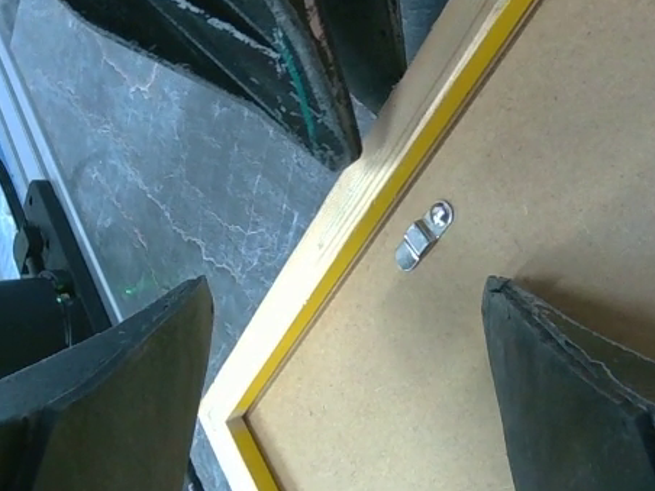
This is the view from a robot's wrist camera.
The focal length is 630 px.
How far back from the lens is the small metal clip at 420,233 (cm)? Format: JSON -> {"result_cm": 16.6}
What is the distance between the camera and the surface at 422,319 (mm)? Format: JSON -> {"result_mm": 170}
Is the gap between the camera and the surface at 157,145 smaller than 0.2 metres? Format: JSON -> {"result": false}
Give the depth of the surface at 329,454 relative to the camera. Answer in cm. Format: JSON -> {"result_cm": 20.2}
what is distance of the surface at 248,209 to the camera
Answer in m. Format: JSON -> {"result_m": 0.248}
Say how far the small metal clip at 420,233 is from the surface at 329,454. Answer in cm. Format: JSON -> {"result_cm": 8.2}
